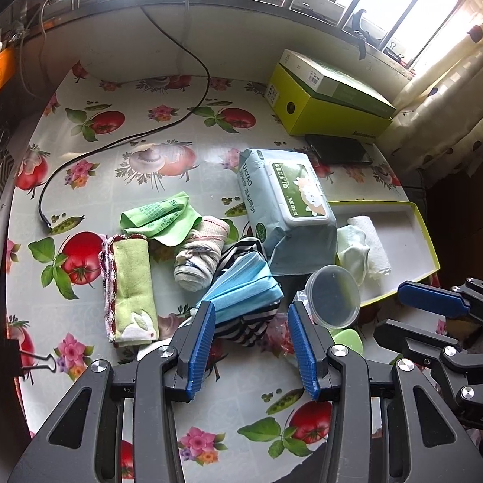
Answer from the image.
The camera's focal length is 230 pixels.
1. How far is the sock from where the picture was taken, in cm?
approx. 22.8 cm
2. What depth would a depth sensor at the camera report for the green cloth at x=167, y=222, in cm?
approx. 25.5 cm
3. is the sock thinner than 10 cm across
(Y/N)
Y
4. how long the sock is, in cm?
approx. 8.4 cm
